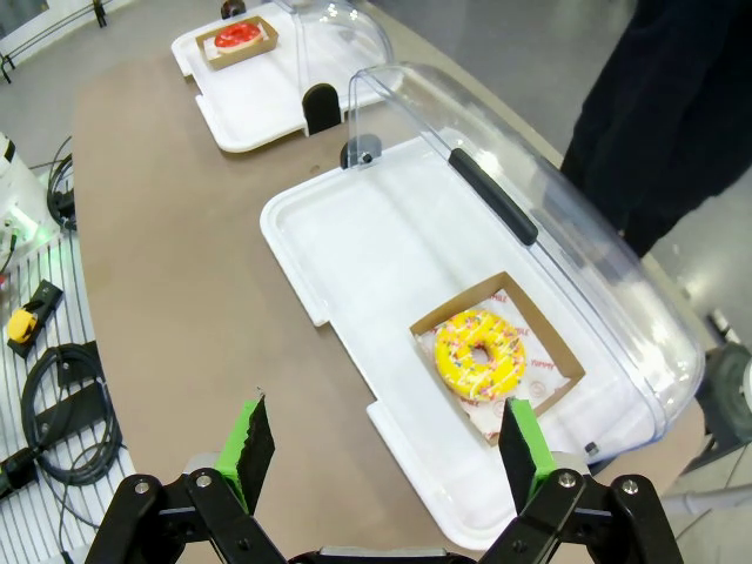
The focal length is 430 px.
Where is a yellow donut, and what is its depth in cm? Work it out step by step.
Pixel: (471, 329)
Endpoints: (479, 310), (479, 401)
Apparent size = 401 - 310 = 91 px
Real size ≈ 9.1 cm
Depth = focal length × real size / apparent size = 430 × 9.1 / 91 = 43.0 cm
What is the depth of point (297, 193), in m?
0.509
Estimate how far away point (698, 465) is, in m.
0.986
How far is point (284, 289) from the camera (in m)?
0.476
